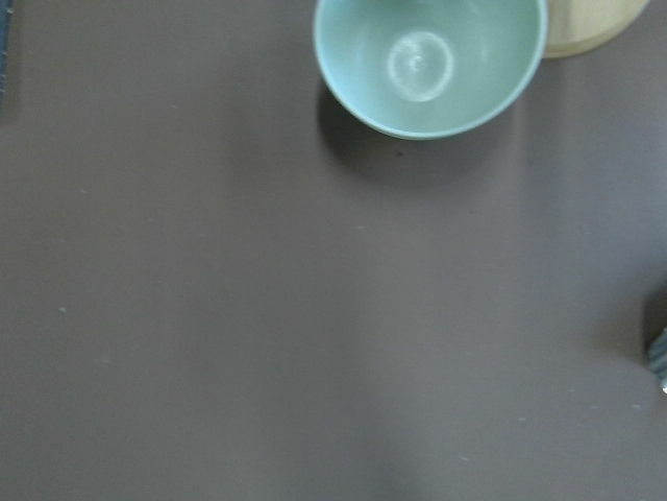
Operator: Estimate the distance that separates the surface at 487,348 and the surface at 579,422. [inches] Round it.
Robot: ~3 inches
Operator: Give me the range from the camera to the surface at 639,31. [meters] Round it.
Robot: ~0.32 meters
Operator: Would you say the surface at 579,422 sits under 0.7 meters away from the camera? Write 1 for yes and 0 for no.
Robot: 1
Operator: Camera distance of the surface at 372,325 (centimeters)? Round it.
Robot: ~33 centimeters
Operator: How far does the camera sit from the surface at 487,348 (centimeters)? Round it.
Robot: ~33 centimeters
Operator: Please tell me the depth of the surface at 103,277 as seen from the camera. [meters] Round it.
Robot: ~0.35 meters
